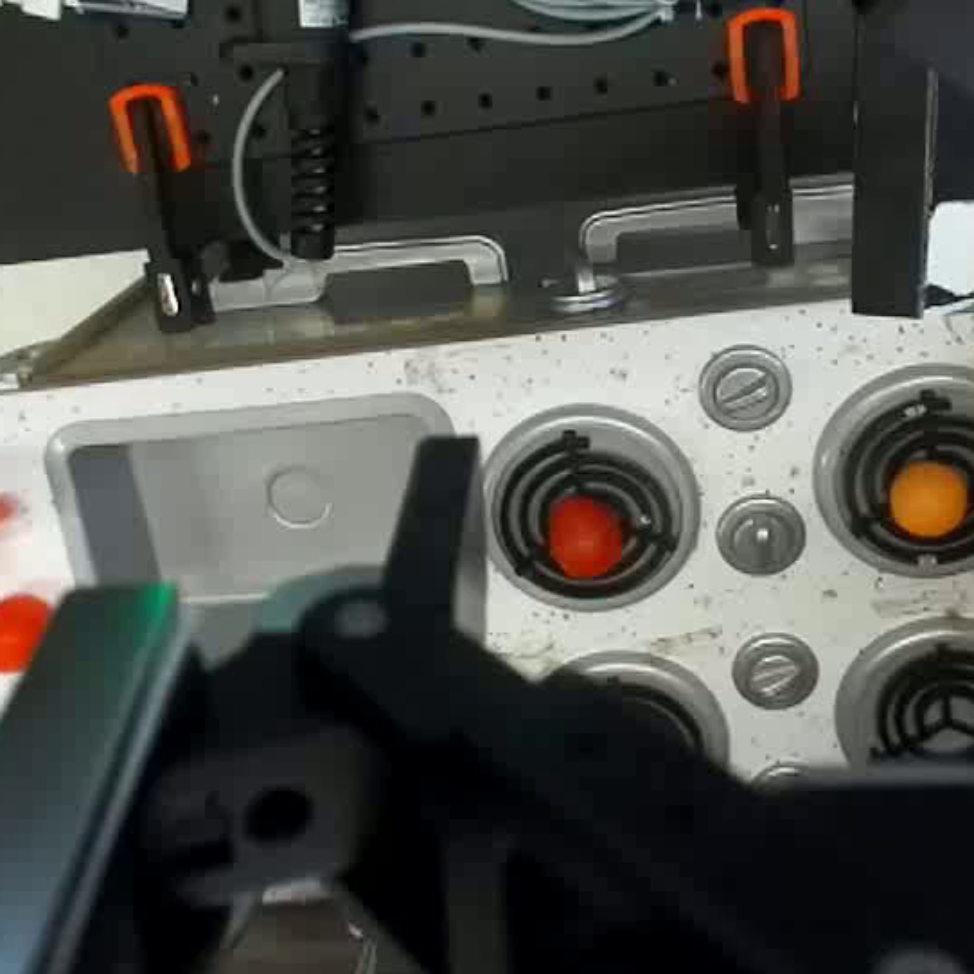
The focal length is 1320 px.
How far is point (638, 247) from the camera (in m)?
0.85
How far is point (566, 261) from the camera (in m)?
0.86
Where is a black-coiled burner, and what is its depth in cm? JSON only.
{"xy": [561, 471], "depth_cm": 76.8}
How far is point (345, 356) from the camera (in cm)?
76.5
